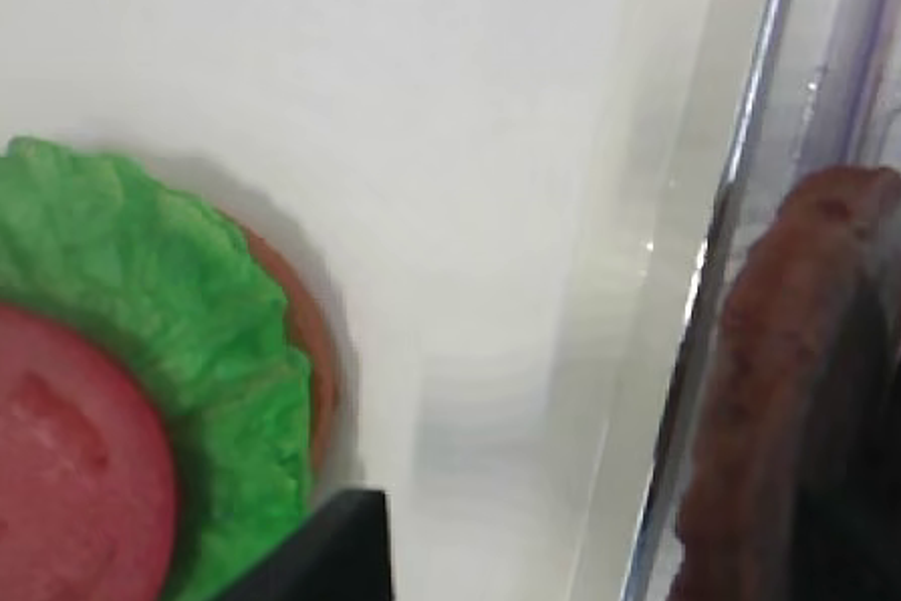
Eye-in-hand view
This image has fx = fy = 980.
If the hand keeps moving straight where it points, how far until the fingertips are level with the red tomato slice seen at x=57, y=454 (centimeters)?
6.4 centimeters.
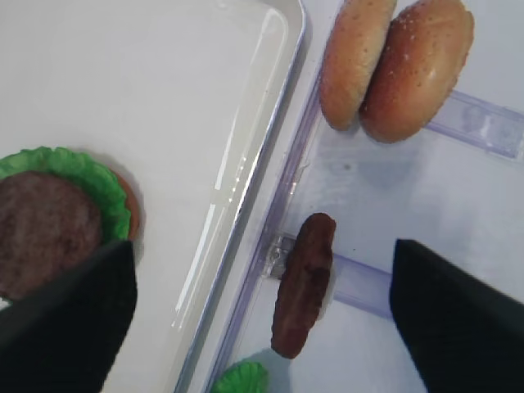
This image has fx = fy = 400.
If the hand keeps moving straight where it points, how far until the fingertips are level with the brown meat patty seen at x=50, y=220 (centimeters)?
13.4 centimeters.
